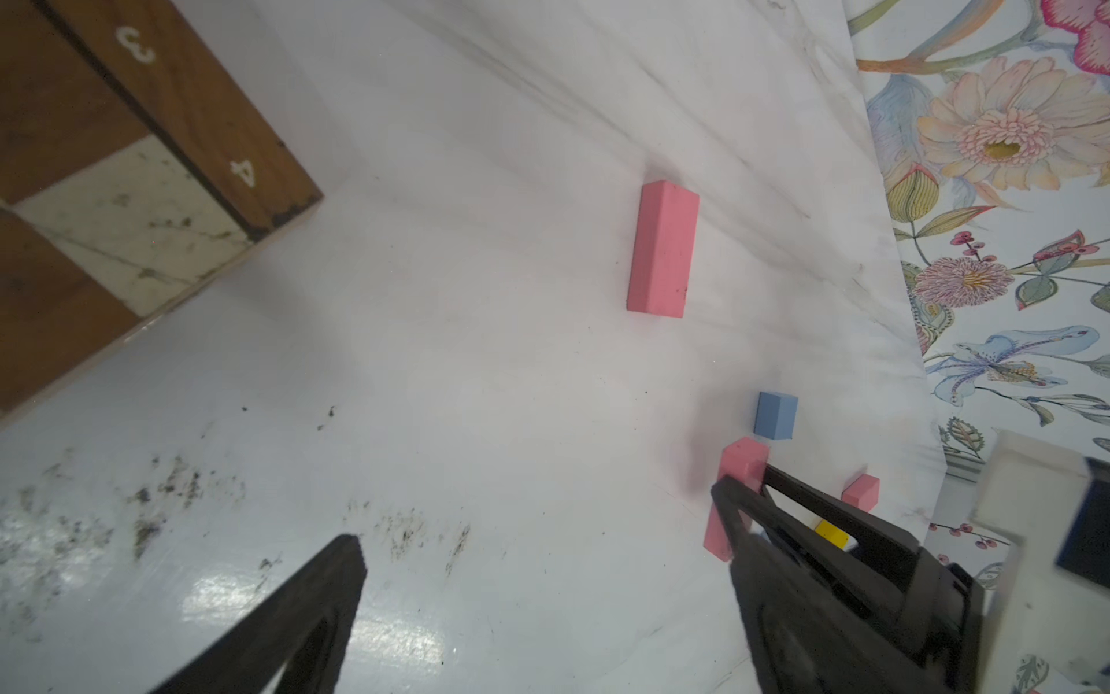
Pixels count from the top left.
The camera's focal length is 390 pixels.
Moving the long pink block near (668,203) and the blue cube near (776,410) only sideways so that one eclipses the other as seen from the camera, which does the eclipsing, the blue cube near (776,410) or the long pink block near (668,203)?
the long pink block
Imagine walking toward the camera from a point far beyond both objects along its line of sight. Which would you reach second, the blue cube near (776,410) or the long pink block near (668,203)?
the long pink block
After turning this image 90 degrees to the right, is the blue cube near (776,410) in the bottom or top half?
bottom
